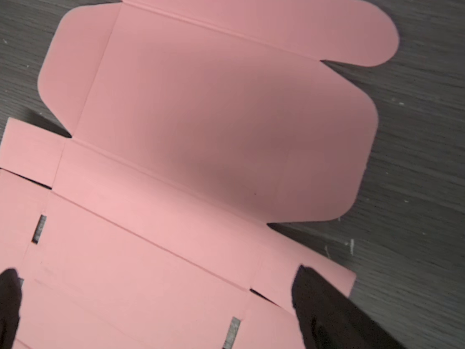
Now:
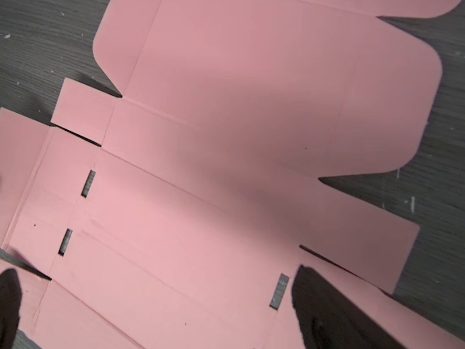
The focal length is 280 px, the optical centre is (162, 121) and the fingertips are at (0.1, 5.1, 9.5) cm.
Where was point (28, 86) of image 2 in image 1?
out of view
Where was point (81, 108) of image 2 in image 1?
[28, 149]
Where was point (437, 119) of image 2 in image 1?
[374, 164]
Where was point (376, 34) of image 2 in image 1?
[320, 79]
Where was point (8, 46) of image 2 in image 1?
out of view
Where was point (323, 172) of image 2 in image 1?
[272, 218]
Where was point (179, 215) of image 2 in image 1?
[134, 261]
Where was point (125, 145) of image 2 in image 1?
[77, 188]
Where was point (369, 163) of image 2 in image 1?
[314, 210]
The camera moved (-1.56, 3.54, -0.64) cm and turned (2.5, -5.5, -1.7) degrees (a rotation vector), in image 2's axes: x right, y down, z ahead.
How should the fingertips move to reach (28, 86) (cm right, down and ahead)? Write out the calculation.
Match in image 1: out of view, so can't triangulate
Depth by eye ~ 25.1 cm
Right of the camera ~ -11.9 cm
Down from the camera ~ -2.9 cm
Offset = (right, down, depth) - fingertips = (-11.9, -2.9, 25.1) - (0.1, 5.1, 9.5) = (-12.0, -8.0, 15.6) cm
Between the fingers? no
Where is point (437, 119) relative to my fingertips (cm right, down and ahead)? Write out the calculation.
Match in image 1: (374, 164)
Lens distortion: small
Without the rotation = (374, 164) rotated by (-2.5, 5.5, 1.7) degrees = (420, 188)
Shift in y = 188 - 119 = 69 px
Pixels from centre = 188 - 121 = 67 px
Depth = (focal length * move down - pixels from centre * move ahead) / shift = (280 * 3.54 - 67 * (-0.64)) / 69 = (991.2 - (-42.88)) / 69 = 1034.08 / 69 = 15.0 cm
Right of the camera = (x - centre x) * depth / focal length = (437 - 162) * 15.0 / 280 = 14.7 cm
Down from the camera = (y - centre y) * depth / focal length = (119 - 121) * 15.0 / 280 = -0.1 cm
Offset = (right, down, depth) - fingertips = (14.7, -0.1, 15.0) - (0.1, 5.1, 9.5) = (14.6, -5.2, 5.5) cm
Between the fingers? no
